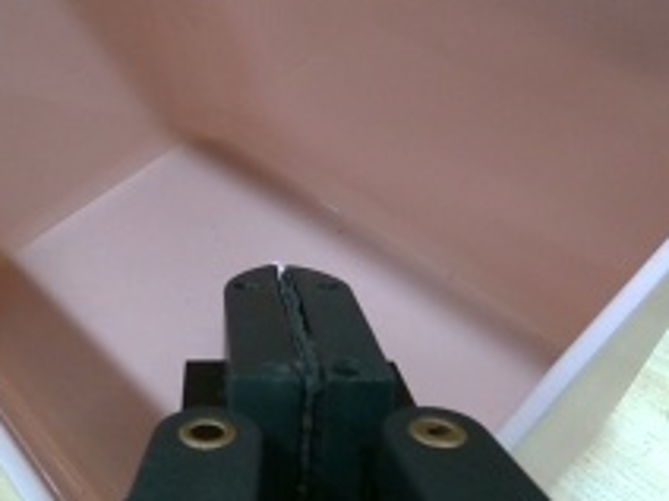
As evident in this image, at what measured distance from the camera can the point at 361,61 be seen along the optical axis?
22.8 centimetres

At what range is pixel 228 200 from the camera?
290mm

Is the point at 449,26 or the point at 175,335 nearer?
the point at 449,26

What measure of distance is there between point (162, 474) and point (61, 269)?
22.7 centimetres

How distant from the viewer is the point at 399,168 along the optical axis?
0.810 ft

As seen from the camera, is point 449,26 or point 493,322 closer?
point 449,26

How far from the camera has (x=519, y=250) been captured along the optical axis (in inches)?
9.02

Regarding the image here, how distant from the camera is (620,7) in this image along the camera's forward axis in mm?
163

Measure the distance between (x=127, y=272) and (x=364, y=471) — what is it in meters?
0.206

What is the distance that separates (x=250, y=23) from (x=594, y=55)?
13.0 cm

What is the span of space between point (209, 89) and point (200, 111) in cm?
1.4

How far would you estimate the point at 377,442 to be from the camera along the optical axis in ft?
0.232

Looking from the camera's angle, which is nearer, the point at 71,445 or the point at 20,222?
the point at 71,445

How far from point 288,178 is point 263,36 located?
0.061 meters

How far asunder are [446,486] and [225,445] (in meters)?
0.020

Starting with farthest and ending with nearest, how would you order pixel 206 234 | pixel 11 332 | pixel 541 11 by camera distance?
1. pixel 206 234
2. pixel 11 332
3. pixel 541 11

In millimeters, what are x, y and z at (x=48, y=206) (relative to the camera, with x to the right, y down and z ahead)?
(-118, -19, 272)

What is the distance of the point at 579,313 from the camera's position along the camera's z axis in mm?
226

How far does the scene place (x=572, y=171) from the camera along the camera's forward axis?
0.644 feet

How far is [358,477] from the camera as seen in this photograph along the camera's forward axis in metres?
0.078

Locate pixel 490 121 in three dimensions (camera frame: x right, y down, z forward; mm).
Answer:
(43, -37, 206)

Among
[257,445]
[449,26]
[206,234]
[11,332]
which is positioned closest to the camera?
[257,445]

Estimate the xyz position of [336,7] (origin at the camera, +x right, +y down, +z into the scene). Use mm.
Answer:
(0, -76, 222)
